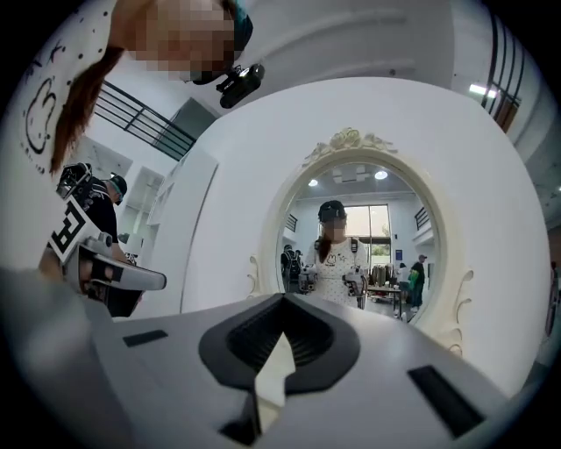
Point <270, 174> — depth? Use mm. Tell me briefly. 566 millimetres from the camera.
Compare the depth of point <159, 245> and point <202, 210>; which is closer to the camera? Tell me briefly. Point <159, 245> sits closer.
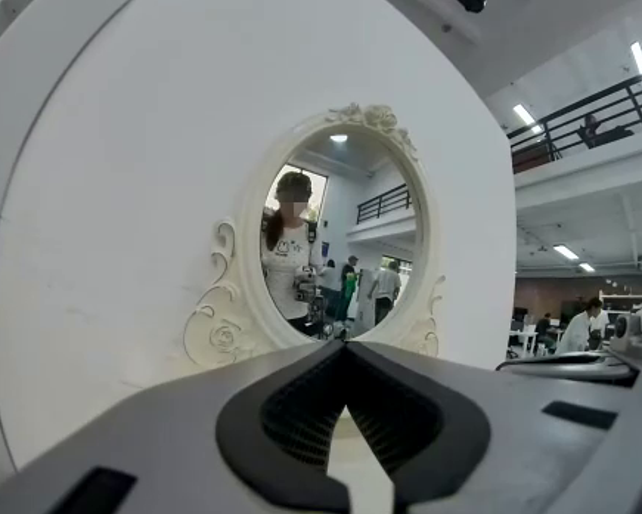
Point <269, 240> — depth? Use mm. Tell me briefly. 492 millimetres from the camera.
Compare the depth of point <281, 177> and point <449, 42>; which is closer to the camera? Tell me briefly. Point <281, 177> sits closer.
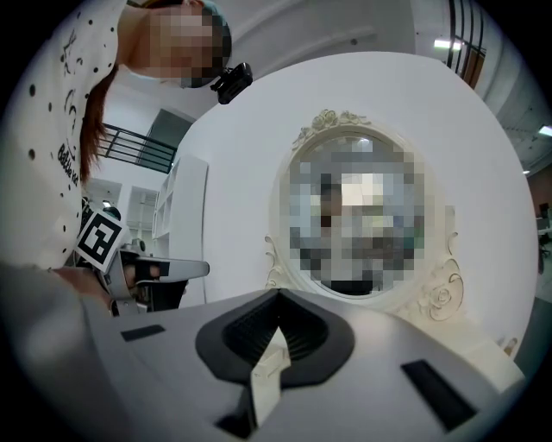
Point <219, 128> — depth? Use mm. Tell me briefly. 1071 millimetres from the camera.
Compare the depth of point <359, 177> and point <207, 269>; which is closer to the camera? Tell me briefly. Point <207, 269> sits closer.
